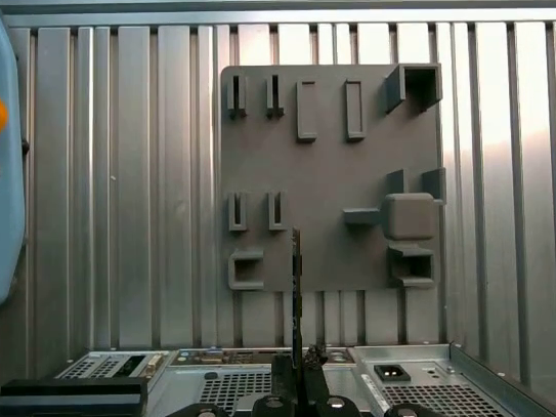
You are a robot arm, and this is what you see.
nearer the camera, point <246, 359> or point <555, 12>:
point <246, 359>
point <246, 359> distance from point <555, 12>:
17.8 in
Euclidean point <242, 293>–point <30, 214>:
8.7 in
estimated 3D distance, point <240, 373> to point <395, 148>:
9.7 in
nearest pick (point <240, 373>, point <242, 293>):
point <240, 373>
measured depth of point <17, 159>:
14.0 in
